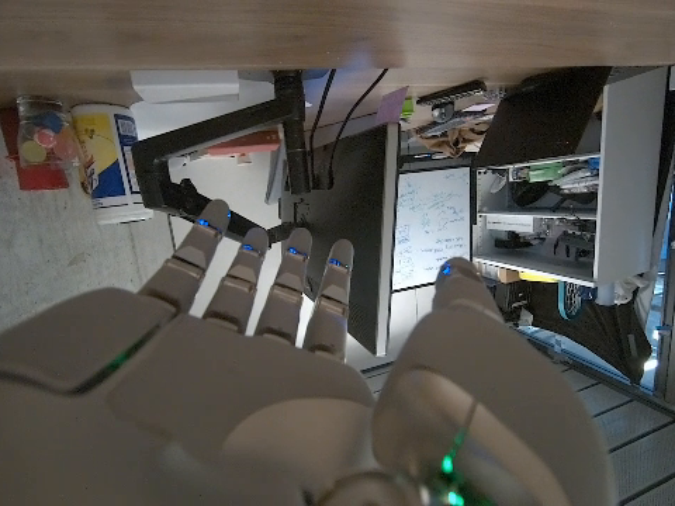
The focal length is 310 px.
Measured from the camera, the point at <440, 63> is 0.5 metres away.
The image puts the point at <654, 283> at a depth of 1.8 metres.
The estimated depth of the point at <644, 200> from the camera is 1.7 metres.
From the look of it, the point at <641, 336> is 1.8 metres from the camera.
